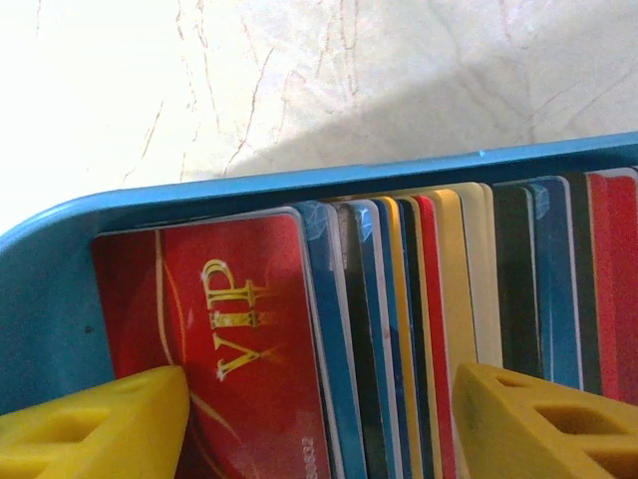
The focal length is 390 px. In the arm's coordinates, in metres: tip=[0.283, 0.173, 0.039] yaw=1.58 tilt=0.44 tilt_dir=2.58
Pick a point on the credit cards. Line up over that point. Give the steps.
Credit cards: at (398, 299)
Where the gripper would land: (320, 388)
Gap right in the image ≈ 0.015 m
Gap up in the image ≈ 0.023 m
Image right, in the arm's axes = (cos(yaw), sin(yaw)) = (cos(1.58), sin(1.58)) = (-0.009, 1.000)
Image up, in the arm's axes = (-sin(yaw), cos(yaw)) = (-1.000, -0.009)
Move = gap right · image right + gap up · image up = 0.015 · (-0.009, 1.000) + 0.023 · (-1.000, -0.009) = (-0.023, 0.015) m
Target = tip + move = (0.283, 0.173) + (-0.023, 0.015) = (0.260, 0.188) m
Distance to move = √((-0.023)² + 0.015²) = 0.027 m
Lined up before the move (within 0.02 m)? 0.027 ≥ 0.02, so no
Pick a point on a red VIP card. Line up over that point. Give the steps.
Red VIP card: at (229, 329)
Where the gripper would land: (320, 388)
Gap right in the image ≈ -0.021 m
Gap up in the image ≈ 0.016 m
Image right, in the arm's axes = (cos(yaw), sin(yaw)) = (cos(1.58), sin(1.58)) = (-0.009, 1.000)
Image up, in the arm's axes = (-sin(yaw), cos(yaw)) = (-1.000, -0.009)
Move = gap right · image right + gap up · image up = -0.021 · (-0.009, 1.000) + 0.016 · (-1.000, -0.009) = (-0.016, -0.021) m
Target = tip + move = (0.283, 0.173) + (-0.016, -0.021) = (0.267, 0.152) m
Distance to move = √((-0.016)² + (-0.021)²) = 0.026 m
Lined up before the move (within 0.02 m)? 0.026 ≥ 0.02, so no
